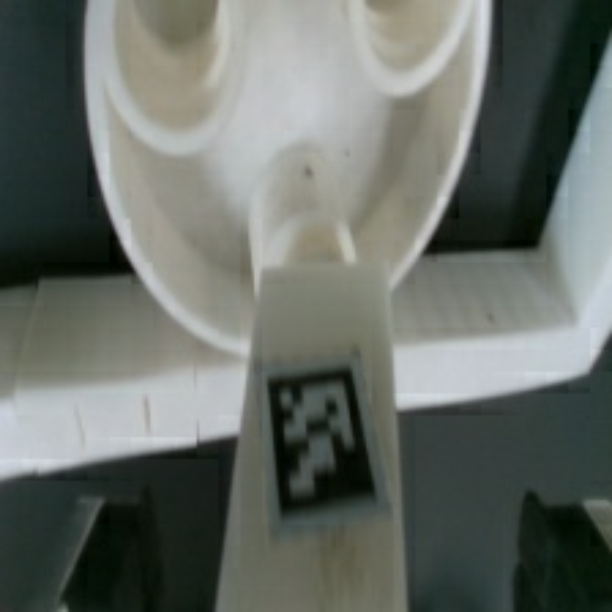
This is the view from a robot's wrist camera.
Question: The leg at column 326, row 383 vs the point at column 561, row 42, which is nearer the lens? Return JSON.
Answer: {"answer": "leg at column 326, row 383"}

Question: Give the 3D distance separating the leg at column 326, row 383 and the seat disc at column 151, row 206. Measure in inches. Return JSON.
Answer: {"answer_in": 2.5}

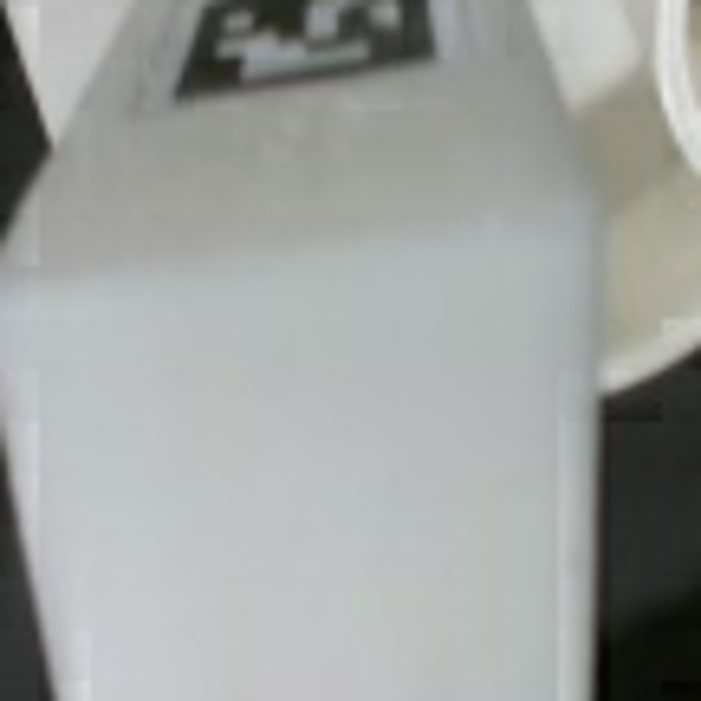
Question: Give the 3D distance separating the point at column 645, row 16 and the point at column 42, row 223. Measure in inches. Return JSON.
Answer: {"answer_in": 3.9}

